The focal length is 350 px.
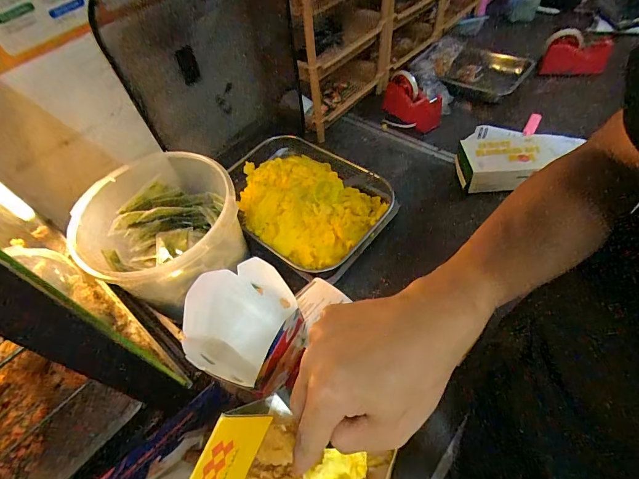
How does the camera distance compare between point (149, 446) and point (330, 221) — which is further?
point (330, 221)

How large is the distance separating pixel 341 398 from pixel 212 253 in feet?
1.388

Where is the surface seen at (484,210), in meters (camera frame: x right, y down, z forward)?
(0.353, -0.063, 0.759)

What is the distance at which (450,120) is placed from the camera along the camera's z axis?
0.972 m

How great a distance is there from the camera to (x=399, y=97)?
90.3 cm

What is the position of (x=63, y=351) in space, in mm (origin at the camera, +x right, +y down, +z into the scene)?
(-327, 143, 452)

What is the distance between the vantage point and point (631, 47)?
40.29 inches

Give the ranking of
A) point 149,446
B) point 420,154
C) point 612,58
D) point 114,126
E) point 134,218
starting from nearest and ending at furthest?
point 149,446 < point 134,218 < point 114,126 < point 420,154 < point 612,58

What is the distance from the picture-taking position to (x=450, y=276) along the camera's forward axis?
0.841 ft

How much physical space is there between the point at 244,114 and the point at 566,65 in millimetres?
923

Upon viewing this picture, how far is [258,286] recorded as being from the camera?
46.0 centimetres

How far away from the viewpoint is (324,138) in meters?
0.913

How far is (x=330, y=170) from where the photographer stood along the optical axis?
0.797 metres

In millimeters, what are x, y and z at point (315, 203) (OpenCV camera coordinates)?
(-8, -75, 737)

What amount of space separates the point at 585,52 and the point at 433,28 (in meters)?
0.473

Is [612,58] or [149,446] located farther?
[612,58]

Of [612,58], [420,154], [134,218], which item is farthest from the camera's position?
[612,58]

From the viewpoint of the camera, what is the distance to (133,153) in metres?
0.743

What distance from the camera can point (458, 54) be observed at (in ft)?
3.648

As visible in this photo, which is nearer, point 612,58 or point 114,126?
point 114,126

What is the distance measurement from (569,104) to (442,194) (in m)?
0.629

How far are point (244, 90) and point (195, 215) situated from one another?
1.230ft

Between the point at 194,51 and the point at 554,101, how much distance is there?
3.299 feet
